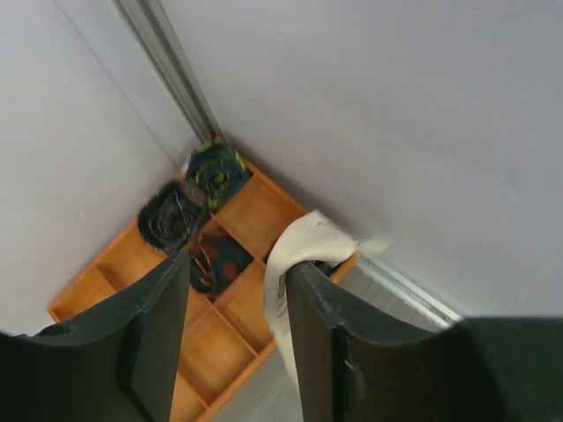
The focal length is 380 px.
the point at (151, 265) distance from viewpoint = 54.8 centimeters
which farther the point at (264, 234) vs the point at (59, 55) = The point at (264, 234)
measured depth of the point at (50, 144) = 36.4 centimeters
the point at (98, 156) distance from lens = 42.2 centimeters
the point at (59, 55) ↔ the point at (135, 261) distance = 30.5 centimeters
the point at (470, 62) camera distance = 18.3 centimeters
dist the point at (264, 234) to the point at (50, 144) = 27.2 centimeters
